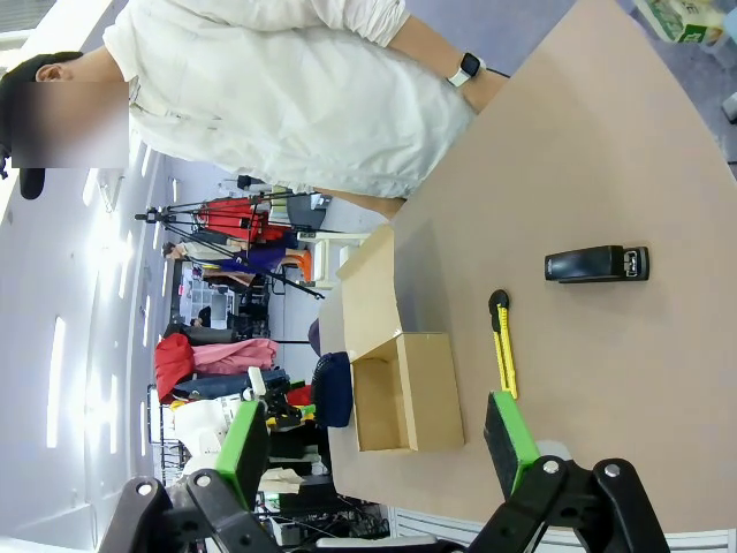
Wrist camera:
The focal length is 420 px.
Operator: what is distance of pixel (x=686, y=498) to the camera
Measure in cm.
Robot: 26.7 cm or so.
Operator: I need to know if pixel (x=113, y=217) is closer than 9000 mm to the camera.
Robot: Yes
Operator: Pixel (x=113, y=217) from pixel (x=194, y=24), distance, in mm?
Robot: roughly 5285 mm
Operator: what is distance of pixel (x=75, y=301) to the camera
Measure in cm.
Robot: Depth: 347.2 cm.
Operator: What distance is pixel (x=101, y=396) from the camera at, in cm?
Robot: Around 424.4 cm.
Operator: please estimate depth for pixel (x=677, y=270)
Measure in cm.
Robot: Estimated at 31.0 cm.
